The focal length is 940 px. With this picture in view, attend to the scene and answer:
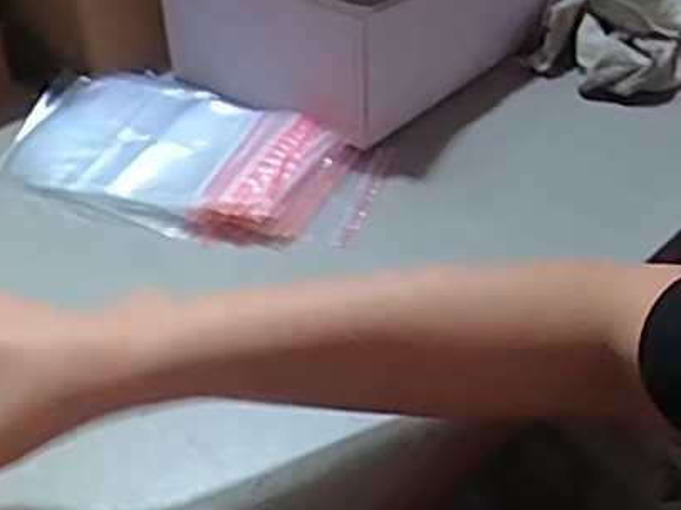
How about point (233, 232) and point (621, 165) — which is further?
point (621, 165)

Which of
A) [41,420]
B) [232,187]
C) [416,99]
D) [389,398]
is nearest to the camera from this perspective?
[41,420]

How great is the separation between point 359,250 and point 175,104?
0.20 meters

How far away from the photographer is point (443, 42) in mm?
884

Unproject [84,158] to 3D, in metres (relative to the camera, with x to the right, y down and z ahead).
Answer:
(-0.176, -0.066, 0.661)

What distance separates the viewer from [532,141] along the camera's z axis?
0.74 m

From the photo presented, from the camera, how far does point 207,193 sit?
0.61m

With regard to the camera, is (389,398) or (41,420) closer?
(41,420)

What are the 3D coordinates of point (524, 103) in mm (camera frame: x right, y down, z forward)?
(145, -120, 743)

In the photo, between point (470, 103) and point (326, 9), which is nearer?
point (326, 9)

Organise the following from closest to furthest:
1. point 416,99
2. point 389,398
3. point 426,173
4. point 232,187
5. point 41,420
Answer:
point 41,420 < point 389,398 < point 232,187 < point 426,173 < point 416,99

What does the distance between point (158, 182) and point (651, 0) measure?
436mm

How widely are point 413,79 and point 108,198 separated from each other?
42.7cm

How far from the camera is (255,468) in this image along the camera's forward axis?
45.4 centimetres

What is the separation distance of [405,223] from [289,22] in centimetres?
16.4

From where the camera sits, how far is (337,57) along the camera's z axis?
656 mm

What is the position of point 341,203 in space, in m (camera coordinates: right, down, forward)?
(0.001, -0.034, 0.624)

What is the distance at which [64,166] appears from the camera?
65.6cm

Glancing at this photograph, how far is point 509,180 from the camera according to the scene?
2.429 feet

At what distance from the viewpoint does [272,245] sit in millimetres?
599

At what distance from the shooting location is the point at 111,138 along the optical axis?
67.5 cm

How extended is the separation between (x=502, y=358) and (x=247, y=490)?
139 mm

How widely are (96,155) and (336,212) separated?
0.583 ft
